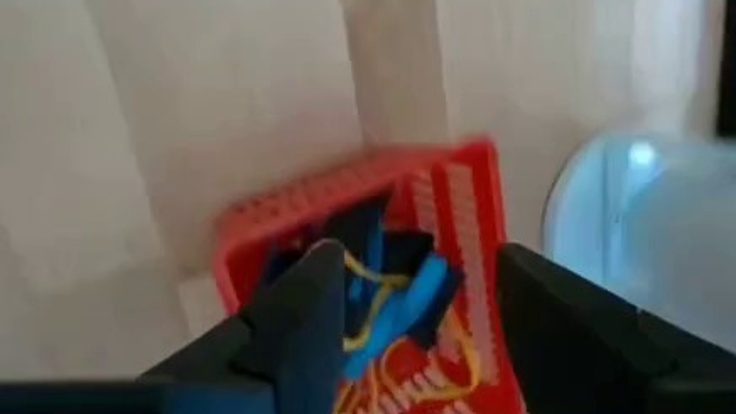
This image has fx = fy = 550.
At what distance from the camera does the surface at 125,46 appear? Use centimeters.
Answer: ~18.8 cm
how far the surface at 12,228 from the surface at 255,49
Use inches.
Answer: ~4.2 in
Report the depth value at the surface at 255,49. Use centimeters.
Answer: ~21.1 cm
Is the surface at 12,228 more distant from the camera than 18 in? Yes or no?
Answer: No
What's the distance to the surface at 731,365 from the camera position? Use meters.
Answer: ~0.063 m
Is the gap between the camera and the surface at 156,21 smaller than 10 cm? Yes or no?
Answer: No
